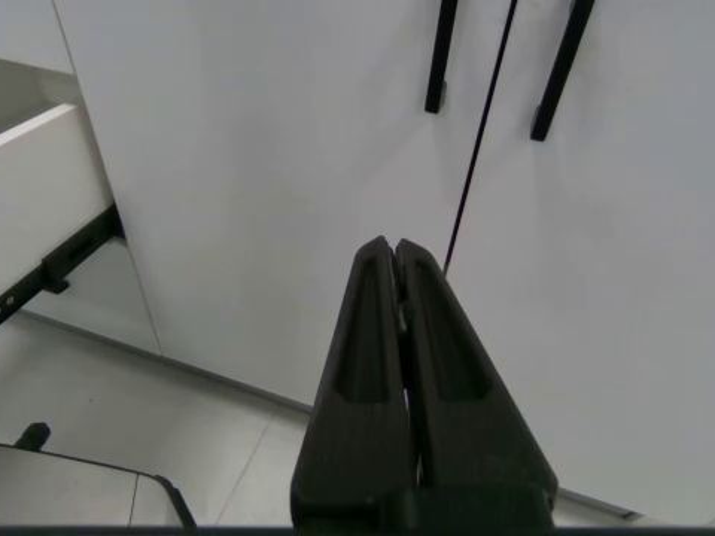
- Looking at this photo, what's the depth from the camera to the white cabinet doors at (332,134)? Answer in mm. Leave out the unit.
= 427
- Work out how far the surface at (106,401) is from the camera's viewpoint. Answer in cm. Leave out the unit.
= 81.1
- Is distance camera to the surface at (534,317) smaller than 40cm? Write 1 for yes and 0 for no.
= 0
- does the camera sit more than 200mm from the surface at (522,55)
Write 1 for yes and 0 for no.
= 1
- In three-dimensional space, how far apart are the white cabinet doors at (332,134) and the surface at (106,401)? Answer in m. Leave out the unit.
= 0.652
